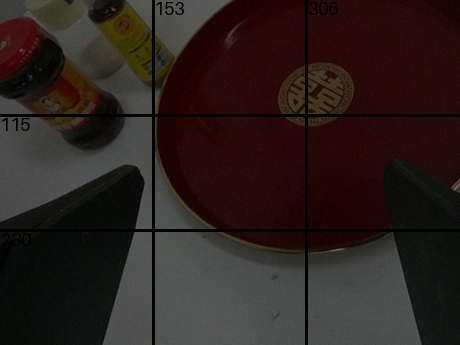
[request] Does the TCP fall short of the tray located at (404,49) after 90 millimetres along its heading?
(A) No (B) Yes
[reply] (B)
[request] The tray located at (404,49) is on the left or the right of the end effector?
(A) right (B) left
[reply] (A)
